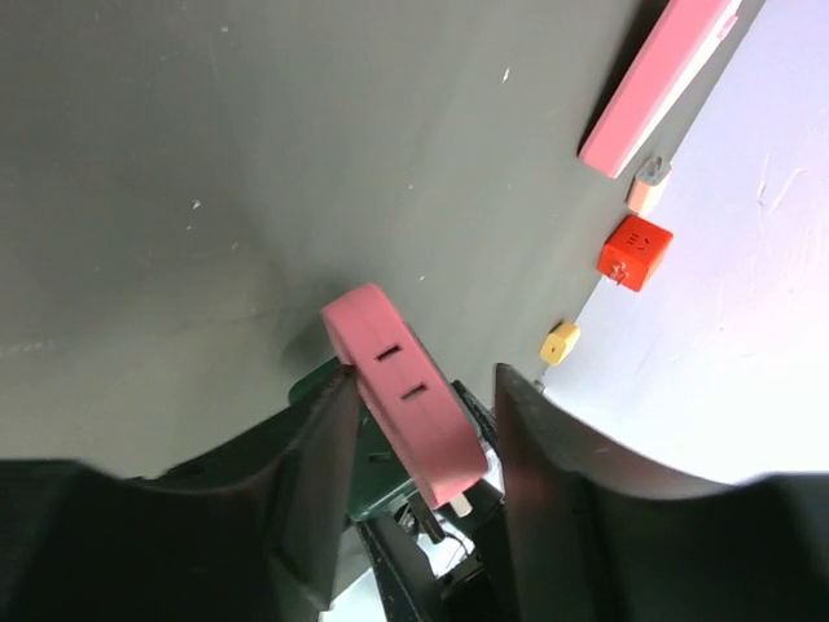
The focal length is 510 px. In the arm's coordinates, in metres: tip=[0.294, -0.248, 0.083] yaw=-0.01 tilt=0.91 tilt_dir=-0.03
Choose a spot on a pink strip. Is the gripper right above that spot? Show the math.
Pink strip: pixel (404, 391)
Where the gripper would land: (269, 272)
Offset right in the picture: about -0.013 m (measured in the arm's xy plane; from this camera angle, the point appears right of the landing spot)
Offset up in the picture: about 0.015 m (measured in the arm's xy plane; from this camera angle, the point appears below the landing spot)
Picture right, in the arm's axes = (cos(yaw), sin(yaw)) = (cos(-0.01), sin(-0.01)) = (1.000, -0.010)
Picture up, in the arm's axes = (-sin(yaw), cos(yaw)) = (0.010, 1.000)
Move = offset right * picture right + offset up * picture up = -0.013 * (1.000, -0.010) + 0.015 * (0.010, 1.000) = (-0.013, 0.015) m
Goal = tip + move = (0.294, -0.248) + (-0.013, 0.015) = (0.281, -0.233) m
Length of the move = sqrt((-0.013)^2 + 0.015^2) = 0.01985 m
Lined up (within 0.02 m)? 0.01985 < 0.02, so yes
